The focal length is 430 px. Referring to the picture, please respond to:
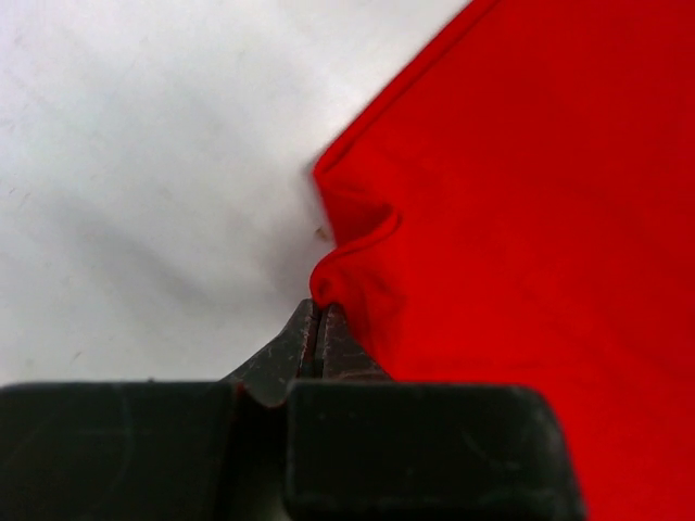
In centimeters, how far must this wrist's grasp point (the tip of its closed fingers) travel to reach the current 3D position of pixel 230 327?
4.2

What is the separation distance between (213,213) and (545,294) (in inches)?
5.29

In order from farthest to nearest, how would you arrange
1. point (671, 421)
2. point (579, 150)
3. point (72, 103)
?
point (671, 421) > point (579, 150) > point (72, 103)

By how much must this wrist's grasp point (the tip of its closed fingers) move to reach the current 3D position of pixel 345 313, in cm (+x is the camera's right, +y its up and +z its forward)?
(0.8, -0.2, 1.4)

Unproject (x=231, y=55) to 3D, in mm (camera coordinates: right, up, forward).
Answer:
(-36, 69, 140)

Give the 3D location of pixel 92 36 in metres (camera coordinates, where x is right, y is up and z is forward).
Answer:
(-0.079, 0.073, 0.135)

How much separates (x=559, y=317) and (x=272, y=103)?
14.1cm

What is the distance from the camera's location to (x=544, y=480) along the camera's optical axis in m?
0.03

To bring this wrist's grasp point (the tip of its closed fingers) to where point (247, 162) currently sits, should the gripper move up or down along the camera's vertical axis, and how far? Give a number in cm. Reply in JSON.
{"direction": "up", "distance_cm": 5.3}

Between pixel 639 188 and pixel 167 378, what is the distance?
0.20 m

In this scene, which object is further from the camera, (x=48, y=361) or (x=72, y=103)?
(x=48, y=361)

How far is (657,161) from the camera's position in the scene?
16.4 centimetres

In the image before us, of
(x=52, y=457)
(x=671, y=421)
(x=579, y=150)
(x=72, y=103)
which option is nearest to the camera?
(x=52, y=457)

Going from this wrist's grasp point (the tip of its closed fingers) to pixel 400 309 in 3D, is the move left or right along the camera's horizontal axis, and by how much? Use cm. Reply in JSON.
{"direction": "right", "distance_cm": 2.9}

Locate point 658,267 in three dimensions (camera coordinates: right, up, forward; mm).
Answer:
(134, -1, 177)

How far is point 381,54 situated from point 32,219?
13.5 cm

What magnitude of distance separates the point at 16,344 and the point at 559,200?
0.22m

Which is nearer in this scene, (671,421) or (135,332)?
(135,332)

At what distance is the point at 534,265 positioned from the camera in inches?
6.64

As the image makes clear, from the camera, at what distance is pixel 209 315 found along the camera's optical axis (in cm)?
16.6

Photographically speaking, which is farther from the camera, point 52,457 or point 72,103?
point 72,103

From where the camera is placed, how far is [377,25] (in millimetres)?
141

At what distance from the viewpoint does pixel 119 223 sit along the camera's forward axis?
152mm

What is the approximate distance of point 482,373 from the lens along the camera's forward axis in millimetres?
179

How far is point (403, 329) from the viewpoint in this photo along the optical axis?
16.9 cm

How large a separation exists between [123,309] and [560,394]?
0.609 feet

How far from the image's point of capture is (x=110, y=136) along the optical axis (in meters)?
0.14
